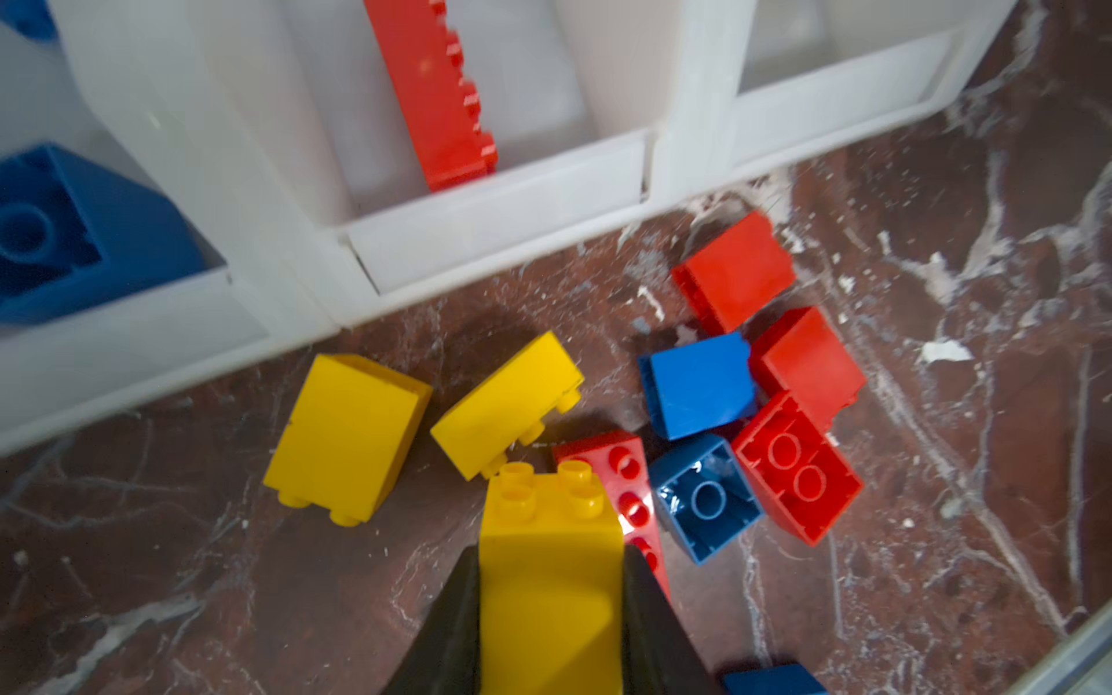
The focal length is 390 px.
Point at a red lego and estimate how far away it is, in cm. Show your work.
Location: (735, 276)
Opposite edges: (713, 241), (760, 308)
Size in pixels = √((760 - 713)² + (308 - 241)²) = 82 px
Physical size ≈ 3.2 cm
Depth = focal length × physical size / size in pixels = 390 × 3.2 / 82 = 15.2 cm
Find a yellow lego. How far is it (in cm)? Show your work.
Location: (550, 537)
Opposite edges: (480, 578), (621, 578)
Size in pixels = 621 - 480 = 141 px
Physical size ≈ 3.0 cm
Depth = focal length × physical size / size in pixels = 390 × 3.0 / 141 = 8.3 cm
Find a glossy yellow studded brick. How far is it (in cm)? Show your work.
Location: (496, 416)
Opposite edges: (450, 459), (571, 359)
Size in pixels = √((571 - 450)² + (459 - 359)²) = 157 px
Physical size ≈ 4.8 cm
Depth = focal length × physical size / size in pixels = 390 × 4.8 / 157 = 11.9 cm
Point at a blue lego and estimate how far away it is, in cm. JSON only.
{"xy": [708, 505], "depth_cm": 15.0}
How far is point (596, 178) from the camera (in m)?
0.12
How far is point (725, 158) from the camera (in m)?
0.13
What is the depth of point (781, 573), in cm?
17.3
